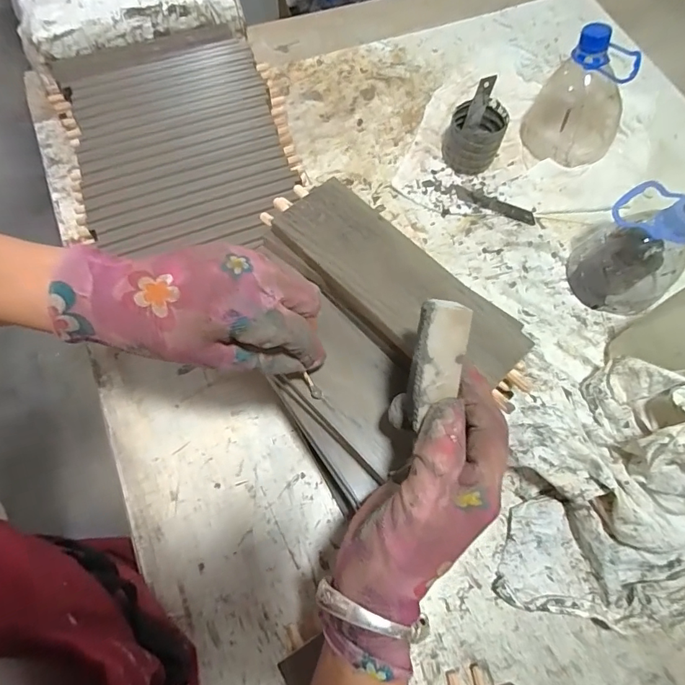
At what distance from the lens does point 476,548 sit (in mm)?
400

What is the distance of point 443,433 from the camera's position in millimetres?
219

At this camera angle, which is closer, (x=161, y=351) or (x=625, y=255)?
(x=161, y=351)

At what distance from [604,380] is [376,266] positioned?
0.852 feet

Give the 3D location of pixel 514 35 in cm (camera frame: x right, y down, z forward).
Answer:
(25.1, -44.6, 67.1)

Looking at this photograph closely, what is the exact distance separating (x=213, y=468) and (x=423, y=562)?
0.262 m

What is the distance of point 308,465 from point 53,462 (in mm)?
1258

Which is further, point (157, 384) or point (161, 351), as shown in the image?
point (157, 384)

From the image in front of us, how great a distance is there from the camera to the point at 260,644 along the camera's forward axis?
1.204ft

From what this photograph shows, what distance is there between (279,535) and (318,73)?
59.4 centimetres

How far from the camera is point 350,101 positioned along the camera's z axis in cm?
62.7

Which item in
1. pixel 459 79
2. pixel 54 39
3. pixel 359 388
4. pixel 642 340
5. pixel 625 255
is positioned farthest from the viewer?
pixel 459 79

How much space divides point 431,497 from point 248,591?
9.87 inches

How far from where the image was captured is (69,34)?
54.5 cm

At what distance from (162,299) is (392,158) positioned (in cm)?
42.3

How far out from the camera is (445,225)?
1.777ft

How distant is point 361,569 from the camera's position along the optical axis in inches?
8.76

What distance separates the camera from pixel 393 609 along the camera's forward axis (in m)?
0.220

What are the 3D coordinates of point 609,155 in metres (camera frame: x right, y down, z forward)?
(0.332, -0.232, 0.559)

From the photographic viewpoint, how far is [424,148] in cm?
58.0

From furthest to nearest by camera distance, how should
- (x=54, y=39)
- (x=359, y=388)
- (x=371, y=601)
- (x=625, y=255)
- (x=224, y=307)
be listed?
1. (x=54, y=39)
2. (x=625, y=255)
3. (x=359, y=388)
4. (x=224, y=307)
5. (x=371, y=601)

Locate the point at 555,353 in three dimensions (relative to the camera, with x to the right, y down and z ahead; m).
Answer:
(0.226, 0.012, 0.475)

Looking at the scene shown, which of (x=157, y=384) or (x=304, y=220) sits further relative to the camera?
(x=157, y=384)
